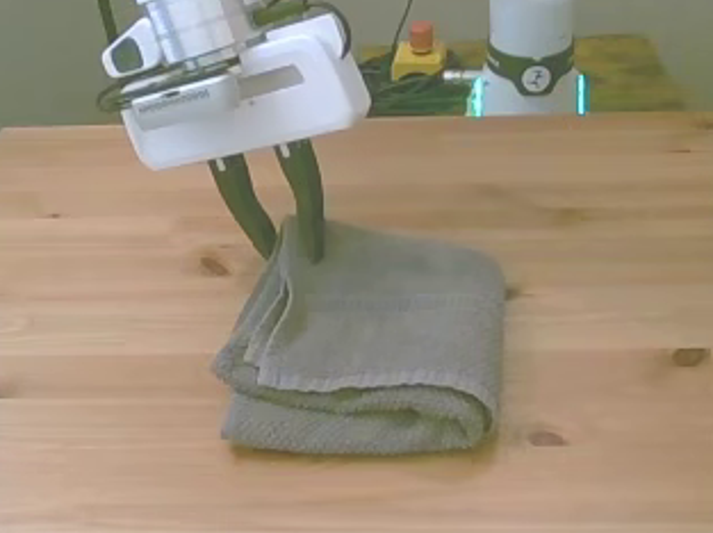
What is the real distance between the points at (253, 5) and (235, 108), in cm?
7.6
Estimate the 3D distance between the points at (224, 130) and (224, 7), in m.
0.097
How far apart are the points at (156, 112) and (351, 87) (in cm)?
16.7
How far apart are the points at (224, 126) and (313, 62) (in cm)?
9.6
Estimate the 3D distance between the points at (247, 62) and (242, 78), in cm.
1.5
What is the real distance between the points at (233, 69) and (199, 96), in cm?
4.6
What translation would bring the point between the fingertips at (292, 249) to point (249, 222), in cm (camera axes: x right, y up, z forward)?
-3.3, 2.2, -0.8
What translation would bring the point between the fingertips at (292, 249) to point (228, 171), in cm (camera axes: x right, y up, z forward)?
-4.7, 6.1, -2.0
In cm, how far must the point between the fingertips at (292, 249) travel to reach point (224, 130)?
11.1
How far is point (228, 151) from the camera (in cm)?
69.9
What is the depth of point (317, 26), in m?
0.626
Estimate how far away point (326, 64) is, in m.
0.620
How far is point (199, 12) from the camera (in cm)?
61.9
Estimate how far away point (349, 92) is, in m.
0.630
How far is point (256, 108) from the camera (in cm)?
65.5
